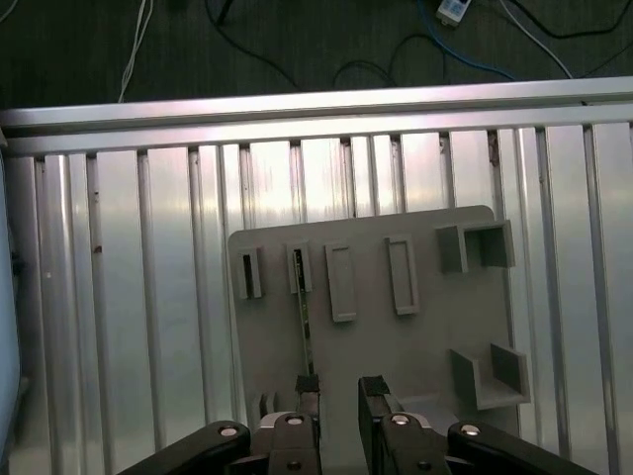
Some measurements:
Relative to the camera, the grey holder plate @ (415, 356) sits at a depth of 299 millimeters.
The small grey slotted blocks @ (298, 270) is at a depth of 279 millimeters.
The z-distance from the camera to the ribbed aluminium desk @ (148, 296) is 303 millimeters.
